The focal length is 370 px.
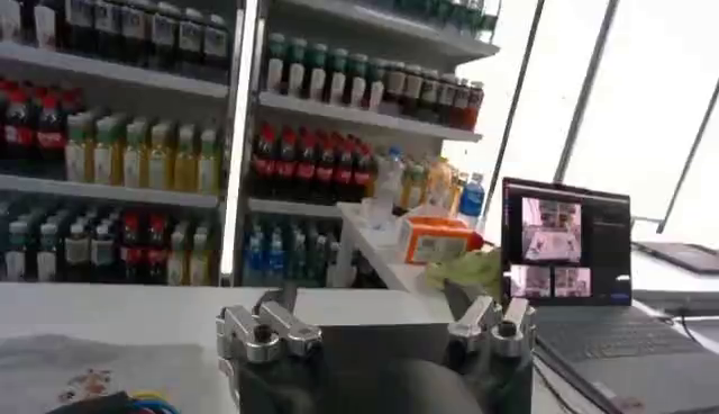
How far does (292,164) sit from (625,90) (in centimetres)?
230.2

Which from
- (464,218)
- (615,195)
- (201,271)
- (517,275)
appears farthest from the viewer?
(201,271)

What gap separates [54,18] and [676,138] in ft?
11.407

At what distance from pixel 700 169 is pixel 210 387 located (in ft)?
11.559

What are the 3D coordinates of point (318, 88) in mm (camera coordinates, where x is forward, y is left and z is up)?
(1285, 157, 433)

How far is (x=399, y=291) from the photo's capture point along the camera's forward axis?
680 millimetres

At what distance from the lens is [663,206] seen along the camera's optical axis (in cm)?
278.6

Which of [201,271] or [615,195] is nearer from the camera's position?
[615,195]

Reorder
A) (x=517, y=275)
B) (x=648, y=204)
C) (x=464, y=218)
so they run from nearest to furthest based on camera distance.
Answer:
(x=517, y=275) → (x=464, y=218) → (x=648, y=204)

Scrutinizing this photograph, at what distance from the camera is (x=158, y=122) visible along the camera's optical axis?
4.219ft

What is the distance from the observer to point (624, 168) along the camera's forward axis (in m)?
2.563

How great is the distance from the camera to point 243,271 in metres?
1.319

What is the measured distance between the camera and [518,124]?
2.246 meters

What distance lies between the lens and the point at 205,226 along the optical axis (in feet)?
4.467

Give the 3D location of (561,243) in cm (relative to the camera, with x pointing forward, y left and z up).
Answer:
(73.3, -39.1, -5.9)

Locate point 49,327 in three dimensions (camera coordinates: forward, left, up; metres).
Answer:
(0.419, 0.358, -0.130)

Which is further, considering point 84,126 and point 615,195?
point 84,126

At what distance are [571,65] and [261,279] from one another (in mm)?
2178

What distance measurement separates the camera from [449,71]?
5.754 ft

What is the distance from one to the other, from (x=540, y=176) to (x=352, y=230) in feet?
6.059

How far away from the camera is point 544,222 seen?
0.722 meters

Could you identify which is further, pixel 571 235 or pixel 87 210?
pixel 87 210

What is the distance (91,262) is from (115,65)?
0.613m
